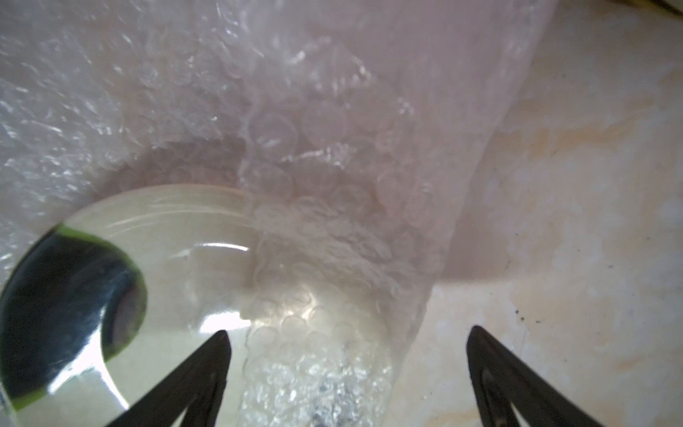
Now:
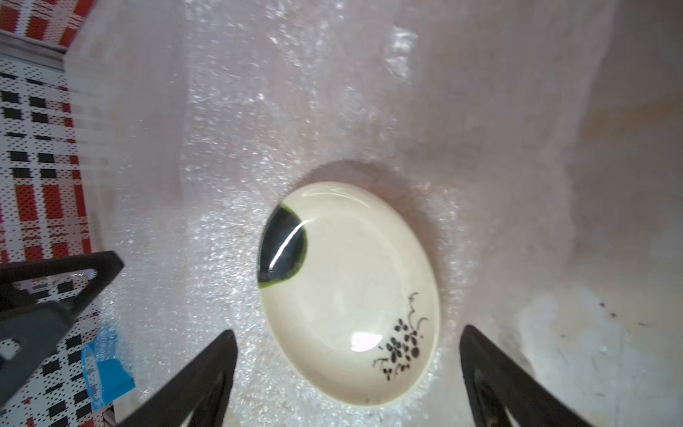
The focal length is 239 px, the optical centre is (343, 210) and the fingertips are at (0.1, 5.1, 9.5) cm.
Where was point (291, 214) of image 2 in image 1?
[99, 245]
